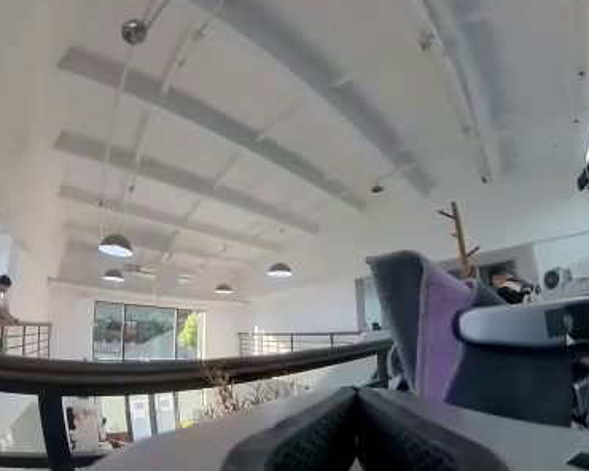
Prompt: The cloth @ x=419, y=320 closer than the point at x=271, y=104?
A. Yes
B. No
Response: A.

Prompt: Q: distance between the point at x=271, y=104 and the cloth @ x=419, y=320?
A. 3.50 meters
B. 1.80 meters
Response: A.

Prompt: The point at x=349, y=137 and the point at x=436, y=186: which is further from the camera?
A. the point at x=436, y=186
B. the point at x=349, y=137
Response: A.

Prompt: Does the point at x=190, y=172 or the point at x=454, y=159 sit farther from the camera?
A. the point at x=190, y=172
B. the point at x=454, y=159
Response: A.

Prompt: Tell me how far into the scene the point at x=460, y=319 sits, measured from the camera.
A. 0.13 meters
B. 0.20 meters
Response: A.

